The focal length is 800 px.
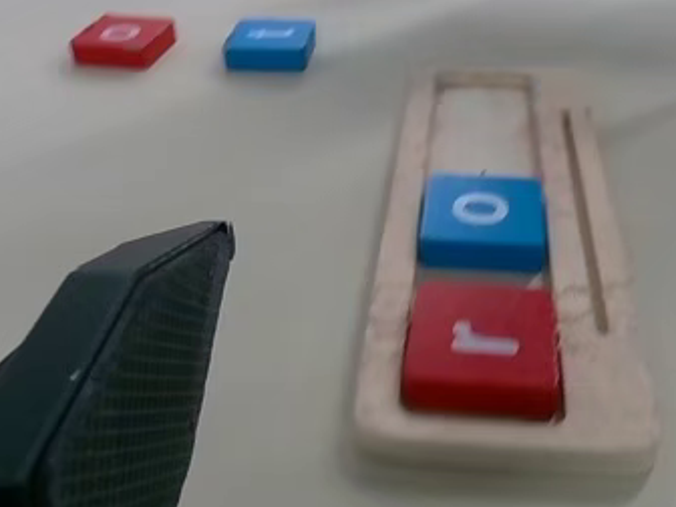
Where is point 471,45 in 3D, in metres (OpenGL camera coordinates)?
(0.053, 0.082, -0.304)

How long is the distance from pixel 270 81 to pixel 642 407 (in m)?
0.190

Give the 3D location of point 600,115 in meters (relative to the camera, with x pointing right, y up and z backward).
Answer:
(0.087, 0.046, -0.254)

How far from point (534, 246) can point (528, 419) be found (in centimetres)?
4.7

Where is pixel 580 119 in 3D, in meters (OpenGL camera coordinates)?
(0.076, 0.042, -0.239)

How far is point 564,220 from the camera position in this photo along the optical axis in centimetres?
19.3

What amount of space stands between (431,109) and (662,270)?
9.6cm

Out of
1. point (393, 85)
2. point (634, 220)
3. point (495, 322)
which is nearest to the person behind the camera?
point (495, 322)

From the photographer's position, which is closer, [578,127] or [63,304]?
[63,304]

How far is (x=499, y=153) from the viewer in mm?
227

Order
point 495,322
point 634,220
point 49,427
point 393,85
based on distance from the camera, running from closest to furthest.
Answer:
point 49,427
point 495,322
point 634,220
point 393,85

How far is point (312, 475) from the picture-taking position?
146mm

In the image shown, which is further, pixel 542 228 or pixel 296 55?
pixel 296 55

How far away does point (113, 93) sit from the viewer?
28.7 cm

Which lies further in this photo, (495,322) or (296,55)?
(296,55)

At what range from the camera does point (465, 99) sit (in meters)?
0.259

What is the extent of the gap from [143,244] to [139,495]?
2.5 centimetres

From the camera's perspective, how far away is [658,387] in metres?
0.157

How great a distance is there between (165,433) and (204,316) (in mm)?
17

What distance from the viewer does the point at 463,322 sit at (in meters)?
0.158

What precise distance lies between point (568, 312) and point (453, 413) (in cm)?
3.6

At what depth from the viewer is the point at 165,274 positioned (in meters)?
0.082

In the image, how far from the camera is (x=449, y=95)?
0.263 meters
